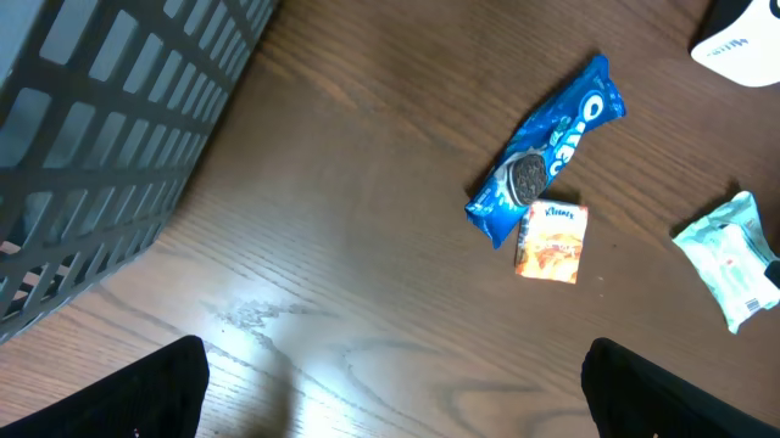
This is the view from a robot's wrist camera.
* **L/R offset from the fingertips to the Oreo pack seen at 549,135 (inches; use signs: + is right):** 5.5
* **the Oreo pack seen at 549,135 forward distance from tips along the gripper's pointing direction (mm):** 276
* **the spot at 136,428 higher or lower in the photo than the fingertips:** lower
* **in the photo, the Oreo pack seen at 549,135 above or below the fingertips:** above
